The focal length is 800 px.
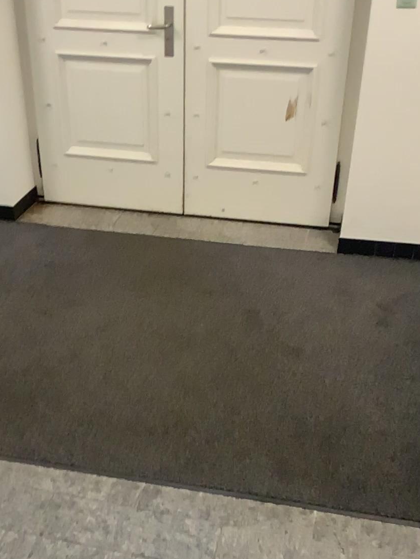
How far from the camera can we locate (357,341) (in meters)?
3.66

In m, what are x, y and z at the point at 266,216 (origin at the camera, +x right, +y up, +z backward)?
(0.33, 0.36, -4.70)

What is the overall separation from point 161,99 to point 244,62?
1.67ft

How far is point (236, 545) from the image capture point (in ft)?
8.41

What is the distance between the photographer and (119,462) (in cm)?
291

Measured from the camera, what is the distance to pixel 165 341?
11.9 feet

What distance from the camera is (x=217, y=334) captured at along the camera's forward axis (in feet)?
12.2

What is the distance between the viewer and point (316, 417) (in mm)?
3171

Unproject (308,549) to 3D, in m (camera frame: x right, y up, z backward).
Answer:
(0.32, -0.87, -2.56)

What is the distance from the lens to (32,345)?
3.58 metres

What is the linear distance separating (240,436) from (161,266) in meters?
1.48

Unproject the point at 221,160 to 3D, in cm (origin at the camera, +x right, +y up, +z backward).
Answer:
(6, 67, -461)

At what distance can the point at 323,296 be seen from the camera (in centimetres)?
403

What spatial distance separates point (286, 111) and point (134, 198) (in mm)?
1027

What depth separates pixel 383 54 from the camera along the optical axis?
3.89m
